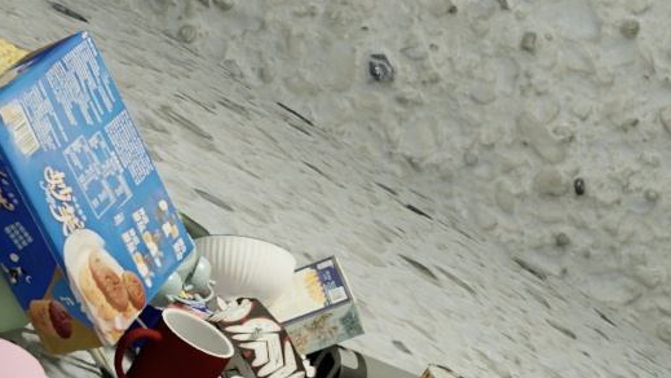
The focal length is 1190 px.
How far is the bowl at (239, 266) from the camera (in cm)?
123.9
